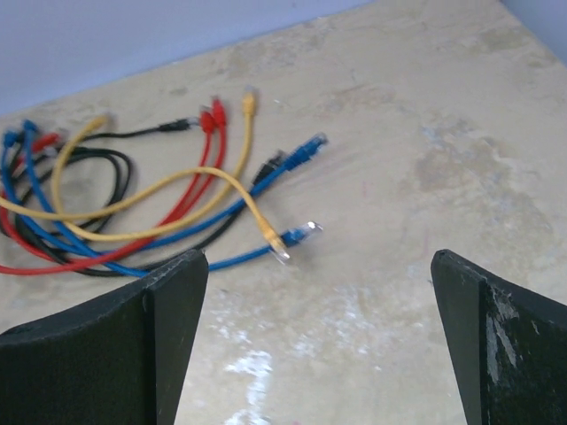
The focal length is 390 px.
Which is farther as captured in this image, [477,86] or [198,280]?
[477,86]

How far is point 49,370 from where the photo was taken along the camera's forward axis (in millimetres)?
66

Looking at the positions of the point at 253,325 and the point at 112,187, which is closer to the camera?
the point at 253,325

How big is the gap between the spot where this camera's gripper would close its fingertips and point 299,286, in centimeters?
15.2

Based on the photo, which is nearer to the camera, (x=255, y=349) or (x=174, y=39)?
(x=255, y=349)

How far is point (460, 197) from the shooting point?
0.994ft

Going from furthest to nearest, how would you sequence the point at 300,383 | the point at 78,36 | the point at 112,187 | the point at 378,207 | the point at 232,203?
the point at 78,36 → the point at 112,187 → the point at 232,203 → the point at 378,207 → the point at 300,383

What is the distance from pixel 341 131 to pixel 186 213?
169mm

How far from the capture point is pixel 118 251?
0.343 metres

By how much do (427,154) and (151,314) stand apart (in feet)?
0.969

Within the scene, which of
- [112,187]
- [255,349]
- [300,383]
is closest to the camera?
[300,383]

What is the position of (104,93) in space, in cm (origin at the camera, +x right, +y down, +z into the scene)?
(-23.4, -15.6, 53.1)

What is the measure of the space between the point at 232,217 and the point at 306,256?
80 millimetres

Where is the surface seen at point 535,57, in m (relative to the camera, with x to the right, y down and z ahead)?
(0.260, -0.161, 0.371)

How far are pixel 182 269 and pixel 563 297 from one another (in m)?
0.250

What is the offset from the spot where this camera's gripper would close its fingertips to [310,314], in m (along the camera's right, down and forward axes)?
(0.007, 0.047, 0.134)

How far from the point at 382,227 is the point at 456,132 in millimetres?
123

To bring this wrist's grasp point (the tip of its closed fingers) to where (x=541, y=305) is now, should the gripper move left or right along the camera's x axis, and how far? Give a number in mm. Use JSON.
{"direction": "right", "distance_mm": 48}

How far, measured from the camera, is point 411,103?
379mm

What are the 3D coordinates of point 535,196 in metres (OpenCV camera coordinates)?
(0.200, -0.013, 0.285)

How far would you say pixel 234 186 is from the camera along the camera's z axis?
372 mm

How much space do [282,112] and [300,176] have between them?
0.320ft

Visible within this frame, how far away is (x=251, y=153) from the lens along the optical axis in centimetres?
39.5

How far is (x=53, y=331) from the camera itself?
0.249 feet

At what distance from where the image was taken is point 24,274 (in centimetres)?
34.2

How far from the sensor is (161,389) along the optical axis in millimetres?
109

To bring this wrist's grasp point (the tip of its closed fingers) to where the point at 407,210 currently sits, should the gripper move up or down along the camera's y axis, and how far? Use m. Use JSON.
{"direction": "up", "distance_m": 0.030}
